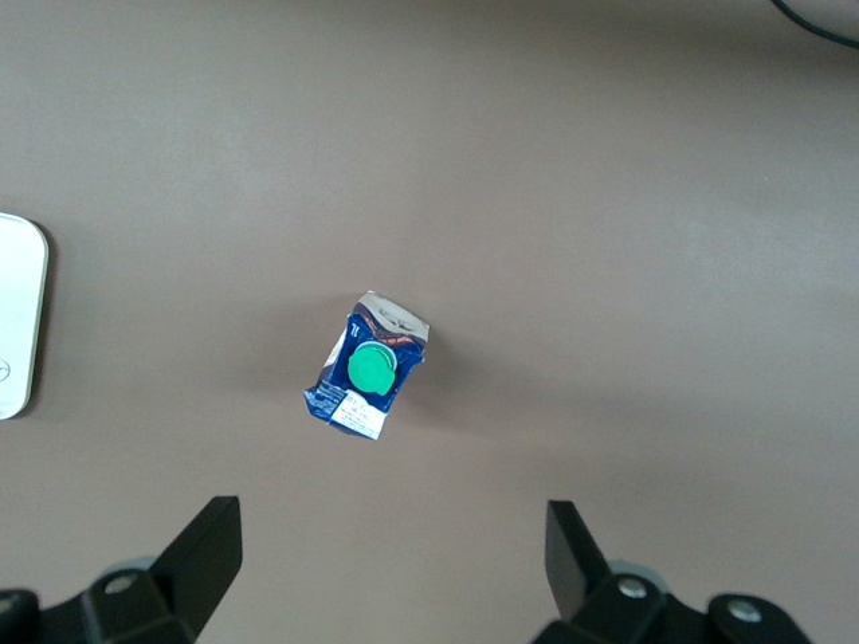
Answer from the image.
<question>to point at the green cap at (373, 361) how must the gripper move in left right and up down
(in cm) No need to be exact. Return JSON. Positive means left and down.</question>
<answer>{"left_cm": 3, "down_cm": -1}</answer>
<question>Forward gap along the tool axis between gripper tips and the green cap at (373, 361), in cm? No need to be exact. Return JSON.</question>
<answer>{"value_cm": 19}</answer>
